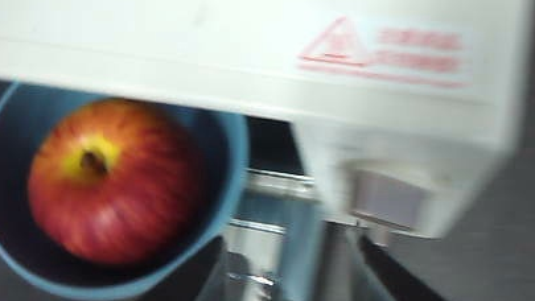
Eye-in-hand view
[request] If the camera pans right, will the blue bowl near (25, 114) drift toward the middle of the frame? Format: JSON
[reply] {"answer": "no"}
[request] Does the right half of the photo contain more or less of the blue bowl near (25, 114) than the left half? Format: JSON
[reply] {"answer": "less"}
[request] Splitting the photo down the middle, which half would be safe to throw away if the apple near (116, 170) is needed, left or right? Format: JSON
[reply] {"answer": "right"}
